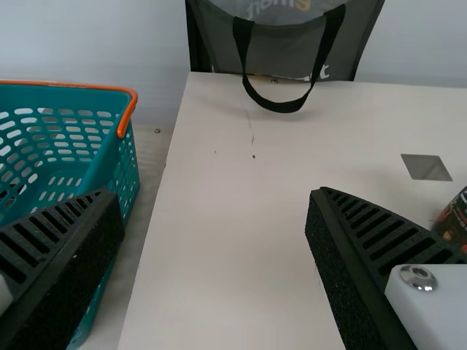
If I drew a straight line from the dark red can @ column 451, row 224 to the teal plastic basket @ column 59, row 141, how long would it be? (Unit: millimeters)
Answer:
618 mm
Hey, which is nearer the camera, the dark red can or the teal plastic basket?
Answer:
The dark red can
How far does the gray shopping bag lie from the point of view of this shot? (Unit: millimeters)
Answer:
389 mm
